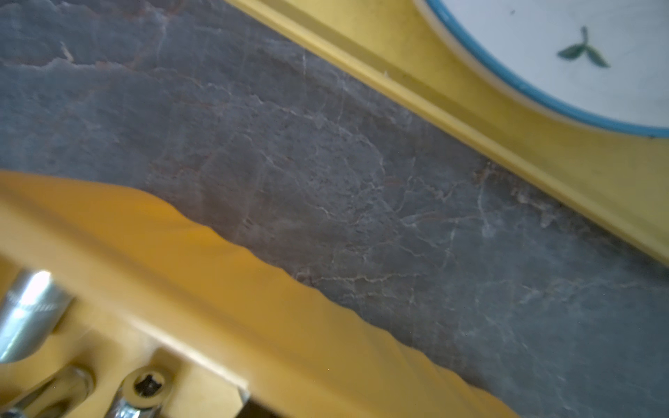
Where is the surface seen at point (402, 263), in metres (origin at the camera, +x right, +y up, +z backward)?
(0.032, -0.022, -0.099)

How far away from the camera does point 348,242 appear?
98 mm

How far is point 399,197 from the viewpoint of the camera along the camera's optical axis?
0.097 meters

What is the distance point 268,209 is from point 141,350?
0.075 m

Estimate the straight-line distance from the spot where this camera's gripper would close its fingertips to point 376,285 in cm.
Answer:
2.9

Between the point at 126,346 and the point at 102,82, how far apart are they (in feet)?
0.329

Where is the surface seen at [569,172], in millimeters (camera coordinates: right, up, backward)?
(95, 13, -92)

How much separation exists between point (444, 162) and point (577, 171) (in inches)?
1.99

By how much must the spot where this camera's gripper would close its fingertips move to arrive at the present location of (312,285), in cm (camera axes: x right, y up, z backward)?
(-0.7, 2.0, -0.4)

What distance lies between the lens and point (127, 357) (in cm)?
9.6

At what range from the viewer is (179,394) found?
0.318ft

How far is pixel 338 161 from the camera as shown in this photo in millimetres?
96

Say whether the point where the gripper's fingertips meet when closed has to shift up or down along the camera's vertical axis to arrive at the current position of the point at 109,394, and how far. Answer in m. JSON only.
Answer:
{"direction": "down", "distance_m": 0.022}

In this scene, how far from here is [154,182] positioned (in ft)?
0.314

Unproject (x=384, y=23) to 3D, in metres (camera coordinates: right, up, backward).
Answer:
(0.022, 0.066, -0.089)

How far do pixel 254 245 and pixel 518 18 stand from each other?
125 mm

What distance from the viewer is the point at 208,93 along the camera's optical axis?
0.094m

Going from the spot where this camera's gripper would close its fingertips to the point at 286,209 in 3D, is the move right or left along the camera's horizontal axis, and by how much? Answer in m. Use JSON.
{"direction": "left", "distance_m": 0.018}

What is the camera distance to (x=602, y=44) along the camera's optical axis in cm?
8.3

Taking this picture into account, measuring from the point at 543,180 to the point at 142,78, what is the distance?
160 millimetres

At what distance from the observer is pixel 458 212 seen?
9.8 cm

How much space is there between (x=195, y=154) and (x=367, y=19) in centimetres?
8.4
